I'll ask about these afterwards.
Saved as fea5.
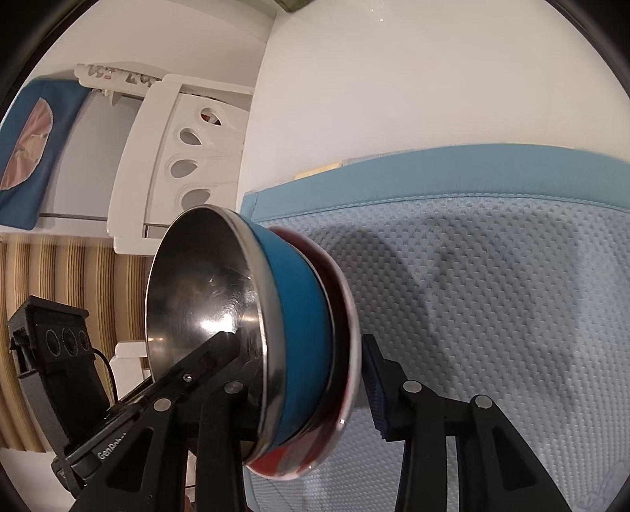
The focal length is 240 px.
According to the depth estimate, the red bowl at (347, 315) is 9.9 centimetres from the camera.
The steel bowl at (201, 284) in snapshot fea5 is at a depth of 13.0 centimetres.
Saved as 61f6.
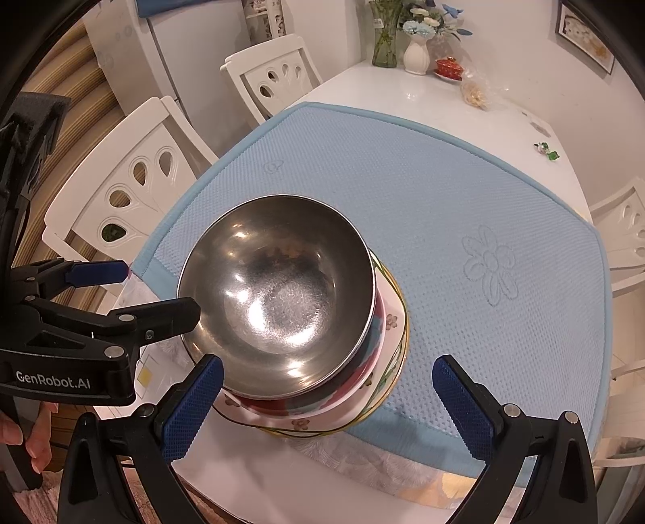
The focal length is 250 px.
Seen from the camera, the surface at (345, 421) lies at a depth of 14.1 centimetres.
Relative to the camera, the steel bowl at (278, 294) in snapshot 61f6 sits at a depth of 13.7 centimetres.
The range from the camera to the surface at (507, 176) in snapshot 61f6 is 31.9 centimetres.
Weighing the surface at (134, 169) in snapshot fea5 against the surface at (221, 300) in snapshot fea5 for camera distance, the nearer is the surface at (221, 300) in snapshot fea5.
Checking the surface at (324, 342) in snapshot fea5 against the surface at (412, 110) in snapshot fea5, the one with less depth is the surface at (324, 342) in snapshot fea5.
